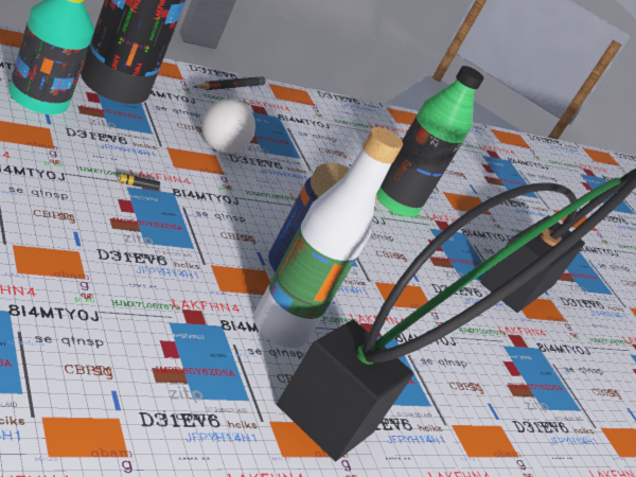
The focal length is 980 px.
[request] How far is the bottle at (x=52, y=51) from me, looking through this camera?
a. 2103mm b. 1027mm
[reply] b. 1027mm
[request] The ball at (x=228, y=125): more than 630mm from the lens or not?
a. Yes b. No
[reply] a. Yes
[request] Give me the range from the camera to the spot at (x=564, y=353).
a. 1873mm b. 3059mm c. 1147mm
[reply] c. 1147mm
[request] What's the range from the camera to the spot at (x=401, y=409)?
a. 1939mm b. 943mm
[reply] b. 943mm
